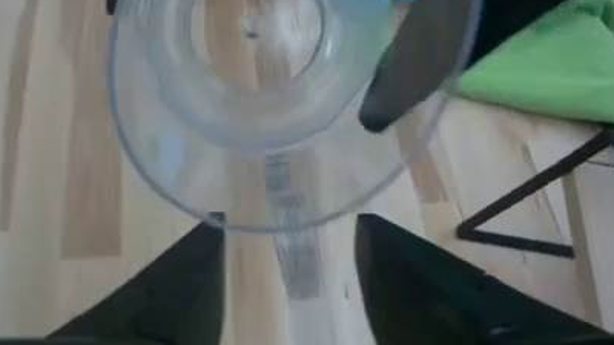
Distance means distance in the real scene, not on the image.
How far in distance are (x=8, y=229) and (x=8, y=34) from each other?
20.5cm

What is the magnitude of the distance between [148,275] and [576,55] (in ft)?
1.950

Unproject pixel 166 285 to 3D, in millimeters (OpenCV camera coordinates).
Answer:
(-20, 16, 71)

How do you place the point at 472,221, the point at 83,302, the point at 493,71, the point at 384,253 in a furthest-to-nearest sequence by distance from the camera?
1. the point at 493,71
2. the point at 472,221
3. the point at 83,302
4. the point at 384,253

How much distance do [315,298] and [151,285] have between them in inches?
14.02

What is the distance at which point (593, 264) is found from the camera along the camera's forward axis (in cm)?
30.8

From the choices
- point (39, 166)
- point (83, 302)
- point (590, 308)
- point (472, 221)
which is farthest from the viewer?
point (472, 221)

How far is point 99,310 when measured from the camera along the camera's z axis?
0.208 feet

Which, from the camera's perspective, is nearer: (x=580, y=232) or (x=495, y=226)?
(x=580, y=232)

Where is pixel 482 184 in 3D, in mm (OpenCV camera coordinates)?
(163, 11, 495)

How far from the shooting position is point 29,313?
36.0cm

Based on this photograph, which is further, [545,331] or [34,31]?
[34,31]

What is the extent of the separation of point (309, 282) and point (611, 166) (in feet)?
0.744

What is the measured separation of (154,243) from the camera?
403mm

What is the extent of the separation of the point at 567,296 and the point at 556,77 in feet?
0.744

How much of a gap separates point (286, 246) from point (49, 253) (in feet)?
0.634

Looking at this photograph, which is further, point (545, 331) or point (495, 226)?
point (495, 226)

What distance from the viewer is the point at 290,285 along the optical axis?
41.5 centimetres

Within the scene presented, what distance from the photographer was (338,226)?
0.446 meters

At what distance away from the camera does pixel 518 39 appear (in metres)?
0.577

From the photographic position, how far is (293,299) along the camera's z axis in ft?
1.348

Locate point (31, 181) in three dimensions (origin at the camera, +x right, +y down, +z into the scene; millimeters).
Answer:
(-235, 8, 400)

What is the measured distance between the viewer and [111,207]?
407 mm
